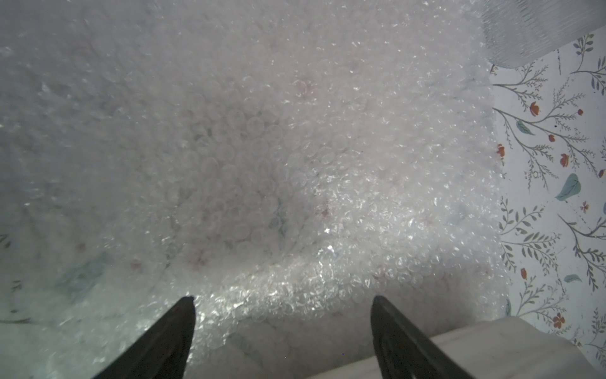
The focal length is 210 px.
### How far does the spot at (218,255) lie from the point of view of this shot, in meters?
0.126 m.

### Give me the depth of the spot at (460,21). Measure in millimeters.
156 mm.

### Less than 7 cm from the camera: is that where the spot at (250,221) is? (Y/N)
N.

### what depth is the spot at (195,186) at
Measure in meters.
0.124 m.

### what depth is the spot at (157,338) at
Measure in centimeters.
7.0 cm.

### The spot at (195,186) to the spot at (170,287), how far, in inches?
2.2 in.

